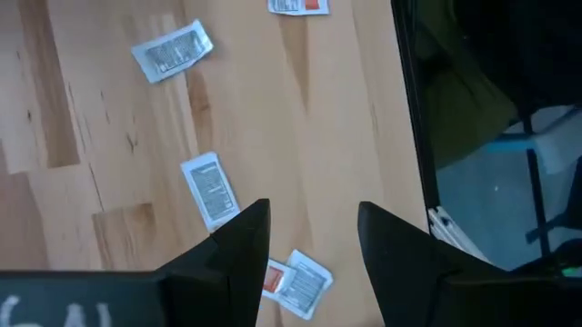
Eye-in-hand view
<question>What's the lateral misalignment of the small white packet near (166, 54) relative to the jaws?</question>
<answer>I'd say 11.6 centimeters left.</answer>
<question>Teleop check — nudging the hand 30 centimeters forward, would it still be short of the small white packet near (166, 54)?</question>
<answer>No</answer>
